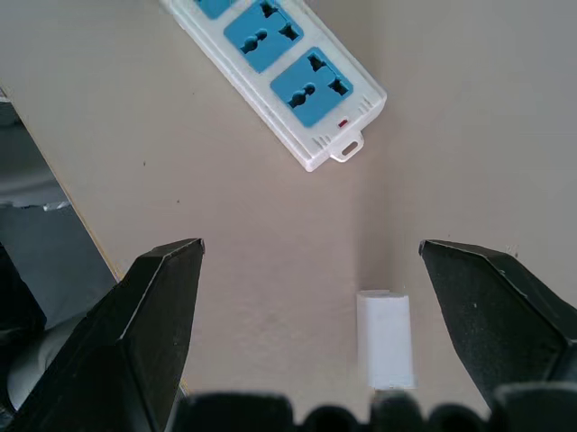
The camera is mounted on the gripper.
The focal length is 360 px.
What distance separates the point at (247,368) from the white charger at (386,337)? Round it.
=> 9 cm
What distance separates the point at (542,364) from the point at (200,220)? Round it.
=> 19 cm
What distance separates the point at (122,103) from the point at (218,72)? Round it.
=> 7 cm
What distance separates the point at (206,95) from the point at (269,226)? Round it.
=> 9 cm
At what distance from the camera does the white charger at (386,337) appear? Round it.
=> 18 cm
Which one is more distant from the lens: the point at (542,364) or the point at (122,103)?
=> the point at (122,103)
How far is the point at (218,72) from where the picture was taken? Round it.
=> 23 cm
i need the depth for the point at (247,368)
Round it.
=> 22 cm
